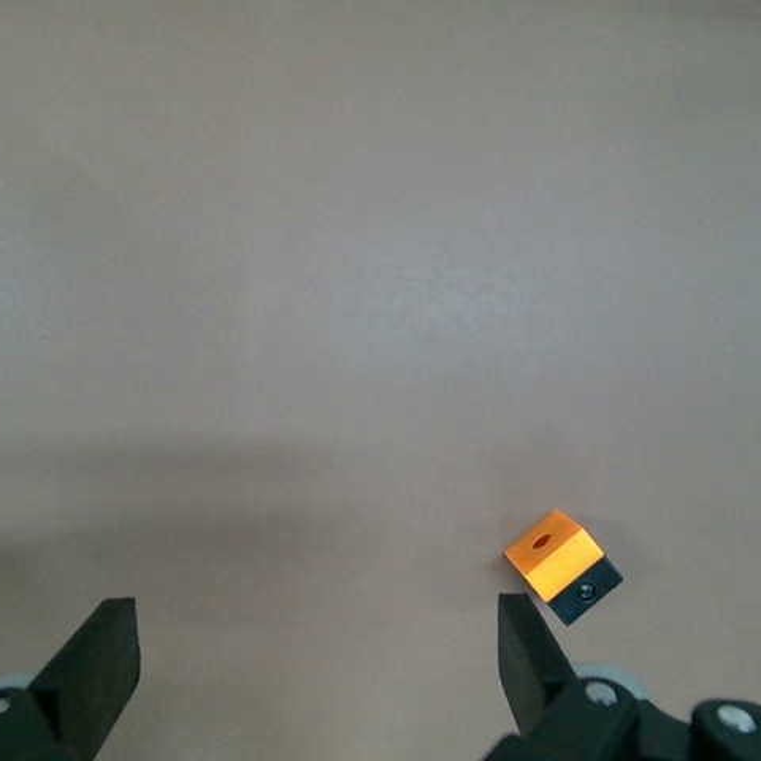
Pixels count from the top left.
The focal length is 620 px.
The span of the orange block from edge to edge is seven centimetres.
